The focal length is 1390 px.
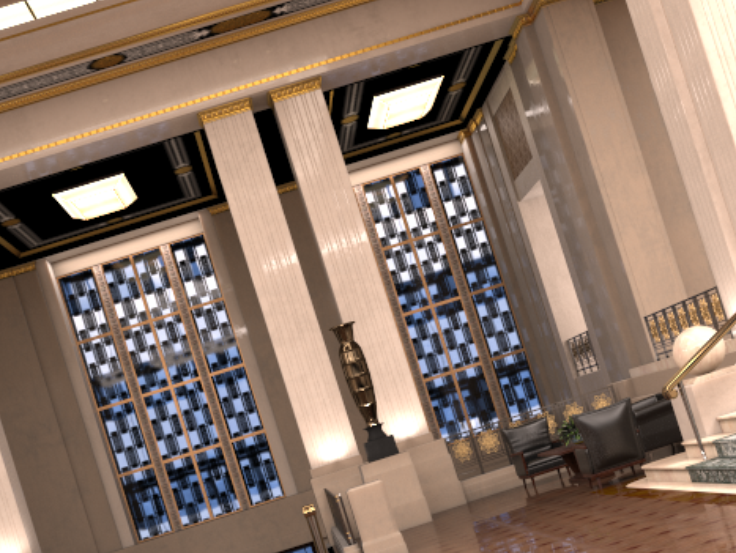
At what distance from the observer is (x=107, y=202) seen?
76.1ft

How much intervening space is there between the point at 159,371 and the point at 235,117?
8.17 m

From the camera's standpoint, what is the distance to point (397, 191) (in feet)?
89.8

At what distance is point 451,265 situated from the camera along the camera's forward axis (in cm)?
2720

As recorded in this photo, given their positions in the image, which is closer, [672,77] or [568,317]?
[672,77]

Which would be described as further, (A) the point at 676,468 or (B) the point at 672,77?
(B) the point at 672,77

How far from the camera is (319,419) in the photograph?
19368 millimetres

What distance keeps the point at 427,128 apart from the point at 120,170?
21.9 feet

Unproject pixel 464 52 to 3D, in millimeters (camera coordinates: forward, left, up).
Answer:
(21937, -1473, 3413)

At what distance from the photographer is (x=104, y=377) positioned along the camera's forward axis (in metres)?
26.6

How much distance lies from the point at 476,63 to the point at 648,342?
6.12m

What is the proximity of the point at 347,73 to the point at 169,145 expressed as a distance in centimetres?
323

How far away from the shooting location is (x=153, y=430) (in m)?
26.5

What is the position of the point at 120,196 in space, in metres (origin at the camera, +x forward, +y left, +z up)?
(23.15, 4.10, 1.31)

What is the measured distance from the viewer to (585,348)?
2336 centimetres

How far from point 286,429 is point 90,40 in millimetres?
9808

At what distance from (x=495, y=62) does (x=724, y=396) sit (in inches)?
419

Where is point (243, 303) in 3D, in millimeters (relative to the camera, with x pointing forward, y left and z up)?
(26296, 2357, -518)

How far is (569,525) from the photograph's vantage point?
11.9m

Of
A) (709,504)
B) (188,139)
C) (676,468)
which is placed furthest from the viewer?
(188,139)

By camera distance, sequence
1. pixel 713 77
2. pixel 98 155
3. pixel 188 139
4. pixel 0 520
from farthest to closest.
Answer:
pixel 188 139, pixel 98 155, pixel 0 520, pixel 713 77

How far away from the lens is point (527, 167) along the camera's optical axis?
927 inches

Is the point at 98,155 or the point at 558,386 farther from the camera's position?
the point at 558,386
